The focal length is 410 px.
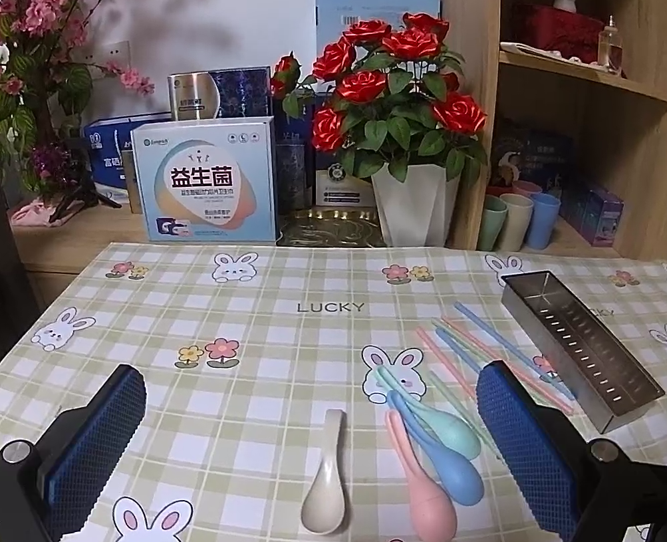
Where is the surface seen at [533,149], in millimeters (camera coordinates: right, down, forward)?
(485, -283, 872)

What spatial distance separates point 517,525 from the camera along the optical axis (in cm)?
28.2

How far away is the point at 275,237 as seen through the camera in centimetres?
79.1

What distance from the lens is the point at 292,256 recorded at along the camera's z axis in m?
0.69

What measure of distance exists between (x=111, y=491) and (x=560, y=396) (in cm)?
48.3

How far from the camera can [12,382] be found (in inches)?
15.12

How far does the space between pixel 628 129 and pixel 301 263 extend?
773 millimetres

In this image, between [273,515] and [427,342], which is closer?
[273,515]

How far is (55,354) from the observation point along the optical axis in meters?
0.44

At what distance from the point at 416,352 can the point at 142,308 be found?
38.4 centimetres

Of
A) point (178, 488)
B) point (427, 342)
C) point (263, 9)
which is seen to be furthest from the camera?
point (263, 9)

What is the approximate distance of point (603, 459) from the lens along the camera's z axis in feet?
0.22

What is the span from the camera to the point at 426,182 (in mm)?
639

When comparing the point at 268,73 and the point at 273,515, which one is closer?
the point at 273,515

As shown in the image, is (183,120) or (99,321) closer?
(99,321)

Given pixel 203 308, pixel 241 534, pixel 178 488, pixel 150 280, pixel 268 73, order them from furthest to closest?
pixel 268 73 → pixel 150 280 → pixel 203 308 → pixel 178 488 → pixel 241 534

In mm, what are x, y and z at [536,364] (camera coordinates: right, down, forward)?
(256, 119, 462)

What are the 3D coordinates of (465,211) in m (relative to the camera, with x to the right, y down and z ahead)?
(0.236, -0.103, 0.700)

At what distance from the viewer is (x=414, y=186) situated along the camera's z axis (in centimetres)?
64.7

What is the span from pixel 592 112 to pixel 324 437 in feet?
3.23

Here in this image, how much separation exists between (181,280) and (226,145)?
0.847 ft

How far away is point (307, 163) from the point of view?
87.8 cm

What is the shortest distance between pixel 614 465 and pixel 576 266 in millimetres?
734
